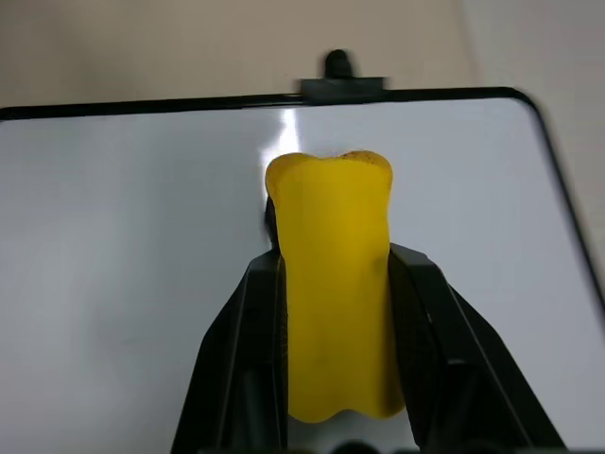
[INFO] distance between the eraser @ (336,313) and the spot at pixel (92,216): 75 mm
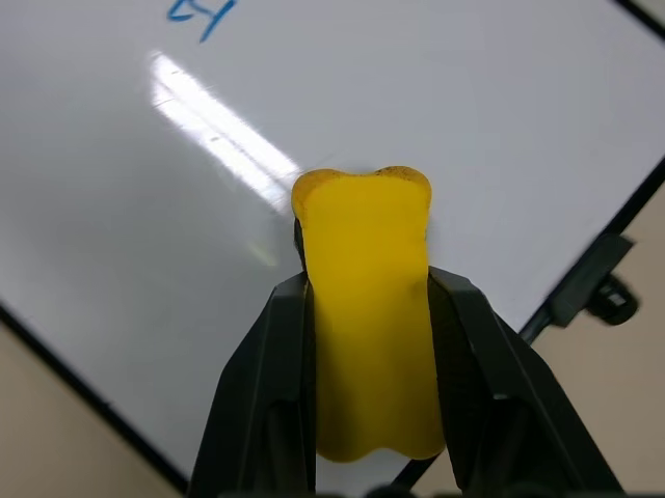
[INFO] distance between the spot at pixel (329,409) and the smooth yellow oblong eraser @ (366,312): 22 mm
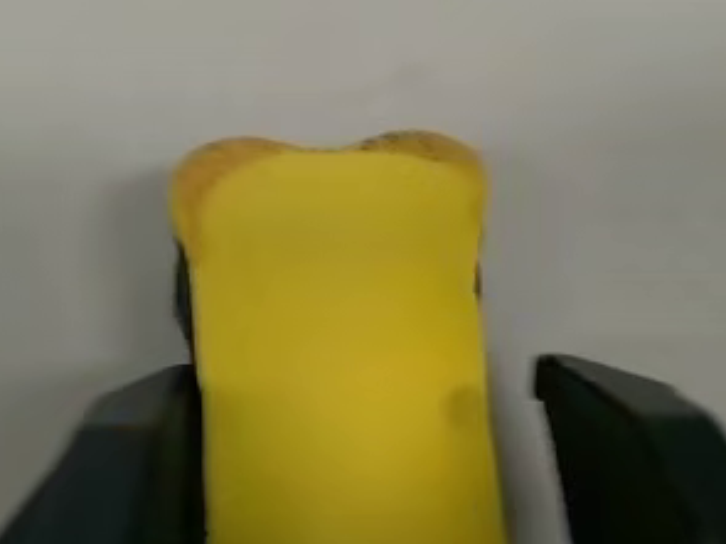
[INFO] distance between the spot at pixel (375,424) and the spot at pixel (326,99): 56 mm
